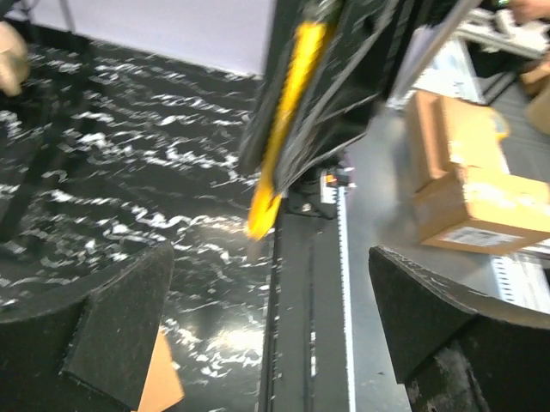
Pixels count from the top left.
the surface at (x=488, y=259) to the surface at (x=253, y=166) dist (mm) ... 722
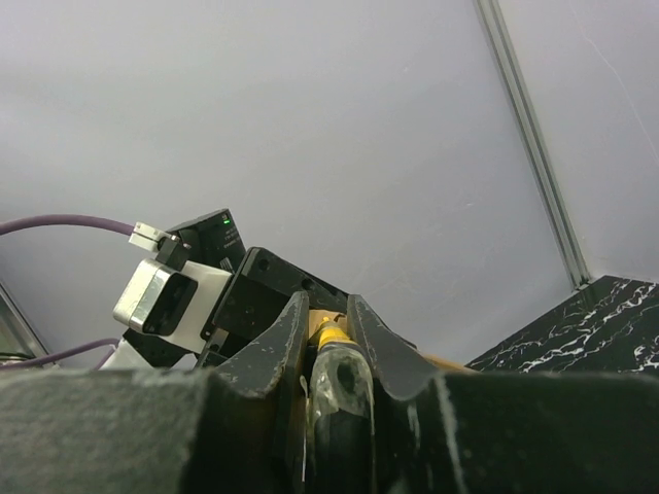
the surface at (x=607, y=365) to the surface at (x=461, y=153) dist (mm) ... 471
